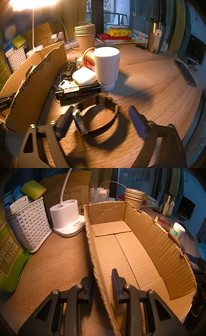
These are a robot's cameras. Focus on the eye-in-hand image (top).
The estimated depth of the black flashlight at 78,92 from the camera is 133mm.
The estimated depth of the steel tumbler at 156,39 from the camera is 239mm.
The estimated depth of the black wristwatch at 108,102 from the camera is 120mm.
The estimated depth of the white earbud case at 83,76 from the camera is 161mm.
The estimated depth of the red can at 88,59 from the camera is 169mm.
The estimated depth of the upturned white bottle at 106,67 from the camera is 115mm.
